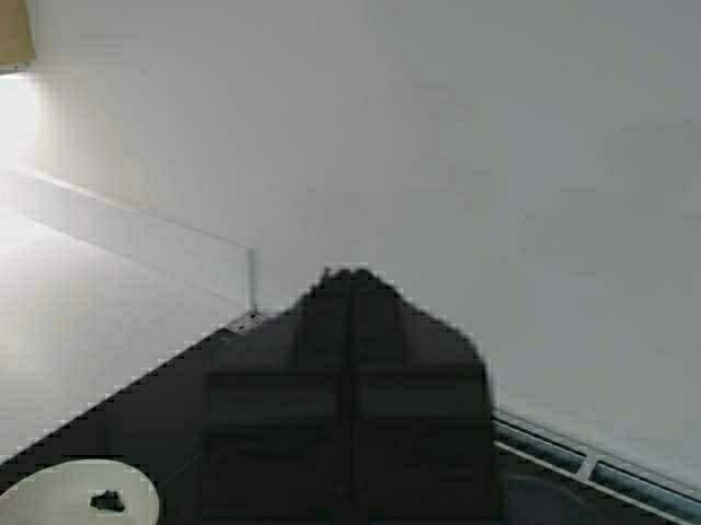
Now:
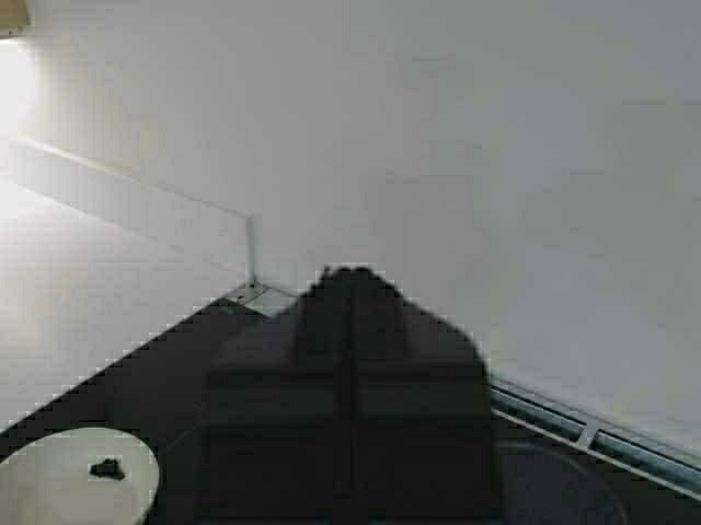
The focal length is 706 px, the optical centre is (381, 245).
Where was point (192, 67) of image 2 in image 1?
[194, 100]
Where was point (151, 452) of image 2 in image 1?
[151, 485]
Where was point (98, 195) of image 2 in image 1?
[99, 228]
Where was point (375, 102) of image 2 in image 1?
[376, 134]
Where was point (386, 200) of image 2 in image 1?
[388, 232]
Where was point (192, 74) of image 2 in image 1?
[194, 108]
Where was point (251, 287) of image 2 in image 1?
[251, 317]
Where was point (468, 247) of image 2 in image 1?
[471, 279]
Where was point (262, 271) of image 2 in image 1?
[262, 303]
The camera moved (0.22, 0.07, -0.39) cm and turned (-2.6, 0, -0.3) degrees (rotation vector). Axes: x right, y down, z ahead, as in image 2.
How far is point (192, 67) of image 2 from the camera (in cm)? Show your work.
Same point in image 1: (194, 100)
Lens distortion: small
Without the rotation = (194, 100) rotated by (2.6, 0, 0.3) degrees = (193, 65)
Shift in y = 65 - 67 = -2 px, too small to triangulate
Depth by eye ≈ 94.3 cm
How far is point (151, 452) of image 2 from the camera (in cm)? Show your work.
Same point in image 1: (151, 485)
Lens distortion: small
Without the rotation = (151, 485) rotated by (2.6, 0, 0.3) degrees = (153, 449)
Shift in y = 449 - 452 = -3 px, too small to triangulate
Depth by eye ≈ 69.3 cm
